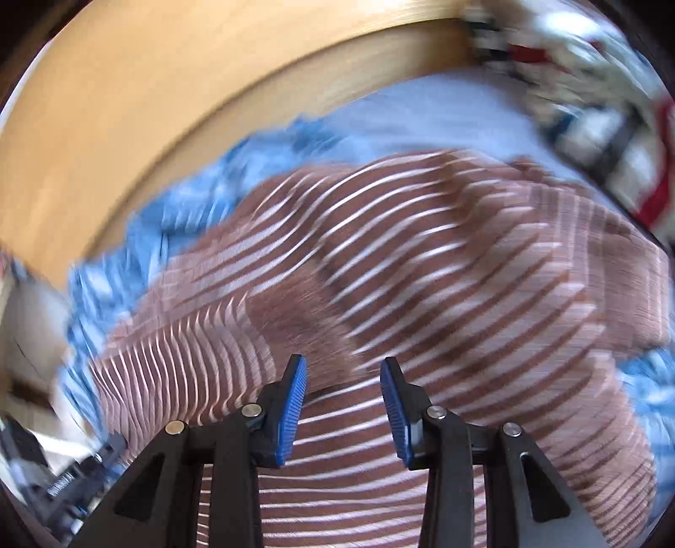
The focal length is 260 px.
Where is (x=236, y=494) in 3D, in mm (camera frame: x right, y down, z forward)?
(-24, 48, 44)

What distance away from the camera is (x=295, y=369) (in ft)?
0.34

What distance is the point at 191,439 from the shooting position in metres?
0.07

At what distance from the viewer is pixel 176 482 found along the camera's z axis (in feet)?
0.15

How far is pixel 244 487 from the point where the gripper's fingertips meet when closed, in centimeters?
8.6

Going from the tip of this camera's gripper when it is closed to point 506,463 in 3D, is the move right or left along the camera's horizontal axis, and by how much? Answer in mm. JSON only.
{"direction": "right", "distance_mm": 46}

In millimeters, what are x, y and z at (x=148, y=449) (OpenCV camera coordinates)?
(-58, 49, 53)

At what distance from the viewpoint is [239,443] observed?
6.2 cm

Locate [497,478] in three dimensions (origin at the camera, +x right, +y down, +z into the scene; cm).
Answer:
(4.7, 5.4, 5.0)

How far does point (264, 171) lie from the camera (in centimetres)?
30.1

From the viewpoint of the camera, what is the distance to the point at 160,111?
26.6 centimetres

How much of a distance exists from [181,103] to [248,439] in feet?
1.50

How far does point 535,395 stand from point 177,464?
16.0 cm

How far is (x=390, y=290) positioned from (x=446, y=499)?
5.30 inches

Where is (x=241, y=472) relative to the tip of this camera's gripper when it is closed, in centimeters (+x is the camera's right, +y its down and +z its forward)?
(-2.5, 1.0, -7.8)

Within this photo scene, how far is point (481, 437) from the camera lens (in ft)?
0.21

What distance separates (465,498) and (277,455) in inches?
2.07

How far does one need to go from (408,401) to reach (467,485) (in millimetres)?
40

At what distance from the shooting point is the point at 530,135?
0.21 metres

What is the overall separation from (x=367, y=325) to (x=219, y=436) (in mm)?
123

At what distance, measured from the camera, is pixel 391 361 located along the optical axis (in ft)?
0.36
